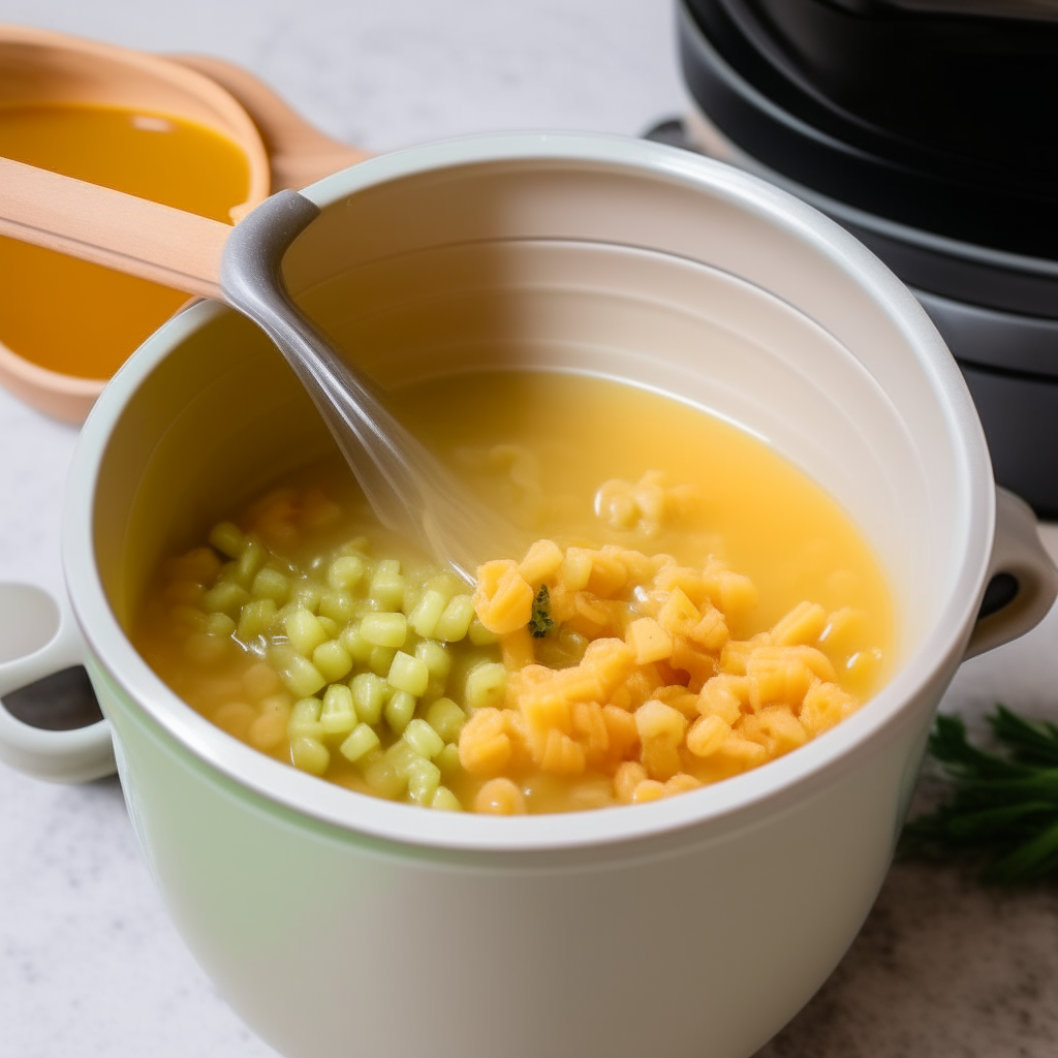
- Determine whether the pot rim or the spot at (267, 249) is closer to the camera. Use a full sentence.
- Of the pot rim and the spot at (267, 249), the shallower in depth is the pot rim.
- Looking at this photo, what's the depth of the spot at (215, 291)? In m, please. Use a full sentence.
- The depth of the spot at (215, 291) is 0.466 meters.
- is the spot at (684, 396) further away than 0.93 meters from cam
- Nope.
